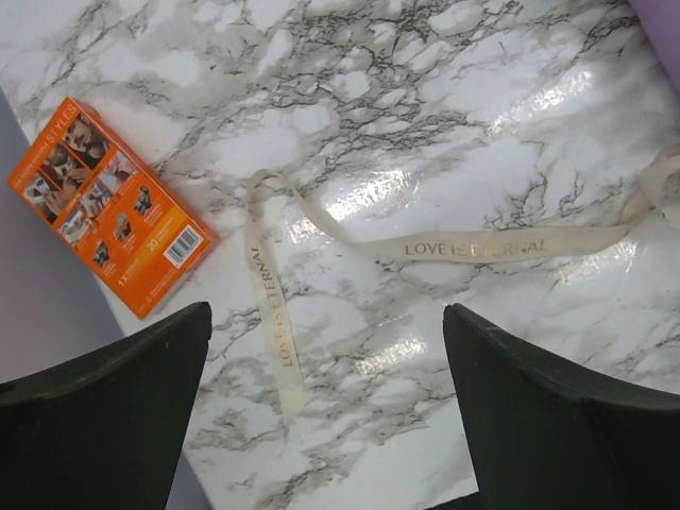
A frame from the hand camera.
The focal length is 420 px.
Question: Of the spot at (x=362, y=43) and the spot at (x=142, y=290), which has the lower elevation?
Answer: spot at (x=362, y=43)

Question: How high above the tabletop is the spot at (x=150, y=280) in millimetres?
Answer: 25

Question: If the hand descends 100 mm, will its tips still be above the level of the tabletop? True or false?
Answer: true

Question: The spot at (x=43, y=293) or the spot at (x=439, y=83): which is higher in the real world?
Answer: spot at (x=43, y=293)

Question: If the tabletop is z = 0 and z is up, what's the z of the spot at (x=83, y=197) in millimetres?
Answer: 26

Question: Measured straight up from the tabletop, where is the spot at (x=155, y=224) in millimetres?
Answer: 26

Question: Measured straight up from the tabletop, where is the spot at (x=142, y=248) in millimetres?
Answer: 26

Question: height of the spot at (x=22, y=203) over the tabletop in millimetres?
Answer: 16

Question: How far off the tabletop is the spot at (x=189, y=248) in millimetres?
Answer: 25

